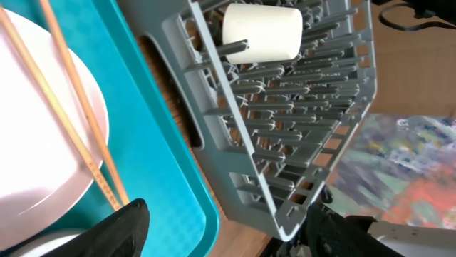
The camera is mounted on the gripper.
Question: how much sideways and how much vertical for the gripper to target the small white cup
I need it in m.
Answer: I'd say 0.05 m to the right and 0.06 m up.

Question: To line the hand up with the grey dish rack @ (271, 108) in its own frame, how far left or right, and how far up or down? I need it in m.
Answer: To center the grey dish rack @ (271, 108) on the tool axis, the gripper moves 0.07 m to the right and 0.05 m down.

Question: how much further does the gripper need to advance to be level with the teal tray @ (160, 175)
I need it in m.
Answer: 0.16 m forward.

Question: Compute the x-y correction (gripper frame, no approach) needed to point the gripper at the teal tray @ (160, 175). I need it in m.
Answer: To line the gripper up with the teal tray @ (160, 175) in its own frame, it should move 0.08 m to the left and 0.11 m down.

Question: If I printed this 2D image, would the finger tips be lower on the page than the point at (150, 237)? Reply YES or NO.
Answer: NO.

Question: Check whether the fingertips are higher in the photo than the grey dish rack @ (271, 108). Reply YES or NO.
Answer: NO.

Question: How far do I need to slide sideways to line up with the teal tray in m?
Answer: Probably 0.08 m to the left.

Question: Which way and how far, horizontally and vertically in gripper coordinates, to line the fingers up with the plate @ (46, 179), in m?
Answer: Aligning the claw with the plate @ (46, 179) in the gripper frame takes 0.16 m to the left and 0.06 m down.

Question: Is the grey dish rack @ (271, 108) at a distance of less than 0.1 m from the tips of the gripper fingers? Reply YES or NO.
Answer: NO

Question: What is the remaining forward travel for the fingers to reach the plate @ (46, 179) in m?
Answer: 0.09 m forward.

